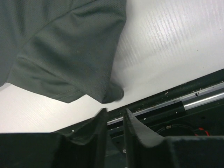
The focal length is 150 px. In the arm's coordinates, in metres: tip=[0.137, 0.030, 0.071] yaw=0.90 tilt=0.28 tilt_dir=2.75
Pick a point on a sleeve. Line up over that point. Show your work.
Sleeve: pixel (71, 66)
Where the gripper would land: (119, 81)
Gap right in the picture ~ -0.050 m
Gap up in the picture ~ 0.032 m
Picture right, in the arm's axes = (cos(yaw), sin(yaw)) = (cos(0.90), sin(0.90)) = (0.622, 0.783)
Picture up, in the arm's axes = (-sin(yaw), cos(yaw)) = (-0.783, 0.622)
Move = gap right * picture right + gap up * picture up = -0.050 * (0.622, 0.783) + 0.032 * (-0.783, 0.622) = (-0.056, -0.019) m
New position = tip + move = (0.137, 0.030) + (-0.056, -0.019) = (0.081, 0.011) m
Length of the move = sqrt((-0.056)**2 + (-0.019)**2) = 0.059 m
Lined up already (within 0.02 m)? 0.059 >= 0.02, so no
